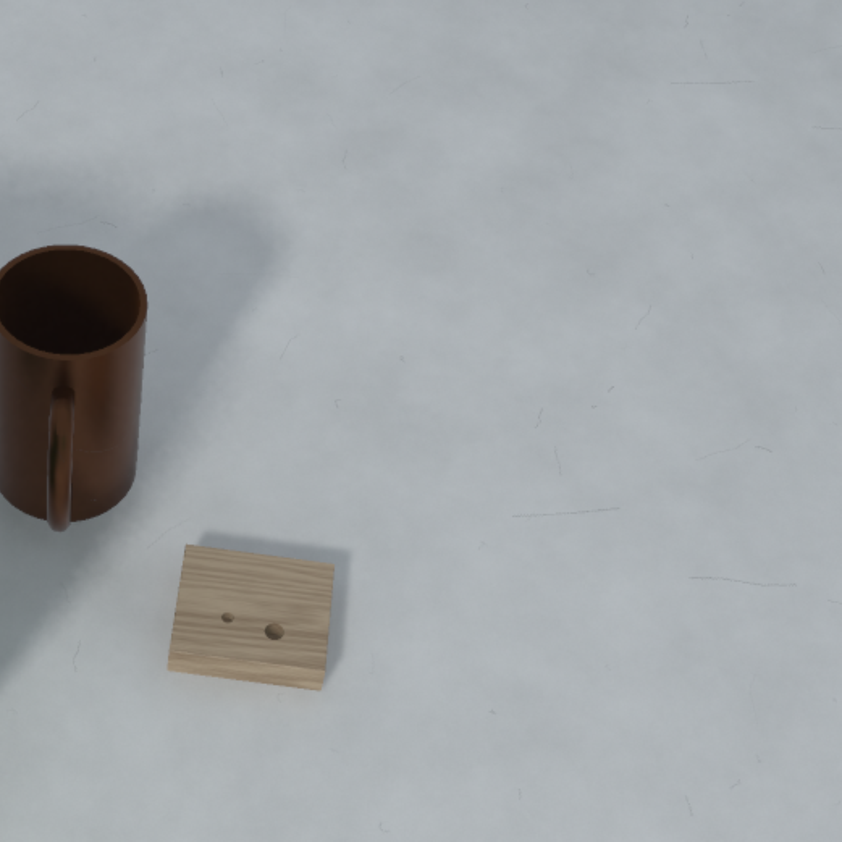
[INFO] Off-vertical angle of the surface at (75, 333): 0 deg
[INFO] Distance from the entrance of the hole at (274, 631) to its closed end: 0.3 inches
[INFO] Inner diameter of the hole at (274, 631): 0.3 inches
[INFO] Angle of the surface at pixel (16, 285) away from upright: 0 deg
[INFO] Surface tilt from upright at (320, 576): 90 deg
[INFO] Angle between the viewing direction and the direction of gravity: 41 deg
